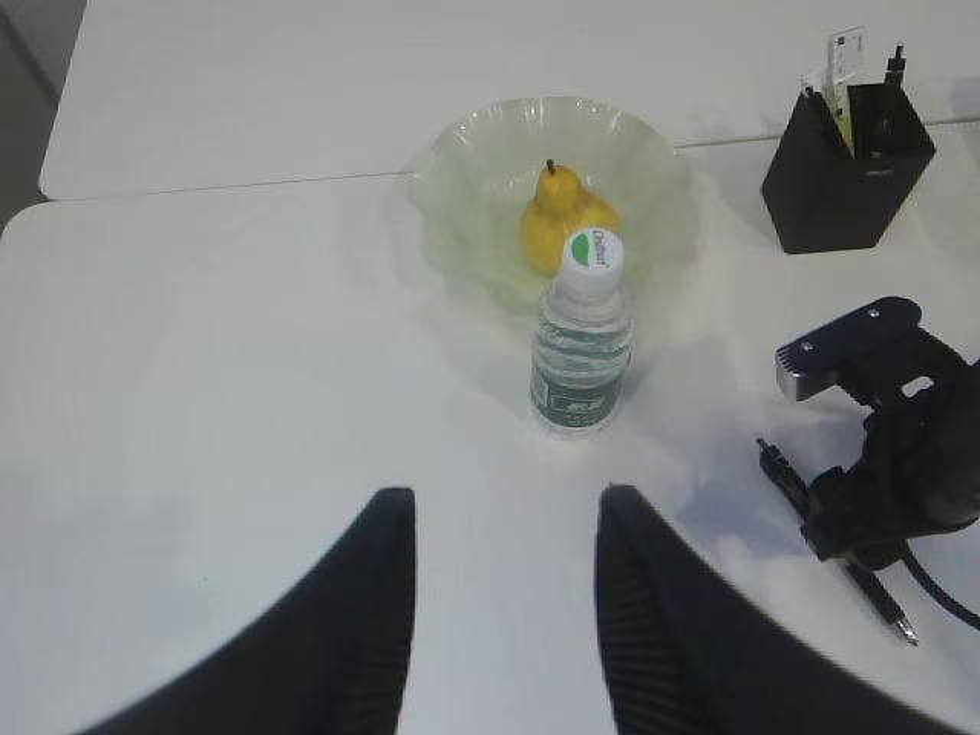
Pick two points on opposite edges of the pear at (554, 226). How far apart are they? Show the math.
Real span ≈ 6.8 cm
Opposite edges: (526, 258), (587, 191)
Apparent span = √((587 - 526)² + (258 - 191)²) = 91 px
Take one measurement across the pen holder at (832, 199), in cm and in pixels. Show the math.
Real span ≈ 9.8 cm
Opposite edges: (779, 143), (905, 195)
Apparent span = √((905 - 779)² + (195 - 143)²) = 136 px
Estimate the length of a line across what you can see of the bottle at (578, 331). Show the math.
Real span ≈ 5.2 cm
Opposite edges: (538, 327), (631, 337)
Apparent span = √((631 - 538)² + (337 - 327)²) = 94 px
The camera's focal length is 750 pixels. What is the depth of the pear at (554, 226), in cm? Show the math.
Distance from the camera = focal length × real span / apparent span = 750 × 6.8 / 91 = 56.0 cm
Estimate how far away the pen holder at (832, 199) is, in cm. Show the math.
Distance from the camera = focal length × real span / apparent span = 750 × 9.8 / 136 = 54.0 cm
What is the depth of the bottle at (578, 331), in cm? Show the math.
Distance from the camera = focal length × real span / apparent span = 750 × 5.2 / 94 = 41.5 cm
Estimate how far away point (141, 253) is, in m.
0.611
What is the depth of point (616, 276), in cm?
37.8
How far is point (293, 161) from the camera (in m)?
0.664
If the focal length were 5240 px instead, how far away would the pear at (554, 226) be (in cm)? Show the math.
Distance from the camera = focal length × real span / apparent span = 5240 × 6.8 / 91 = 391.6 cm
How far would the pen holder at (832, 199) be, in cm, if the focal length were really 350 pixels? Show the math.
Distance from the camera = focal length × real span / apparent span = 350 × 9.8 / 136 = 25.2 cm
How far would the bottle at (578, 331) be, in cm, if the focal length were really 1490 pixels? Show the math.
Distance from the camera = focal length × real span / apparent span = 1490 × 5.2 / 94 = 82.4 cm
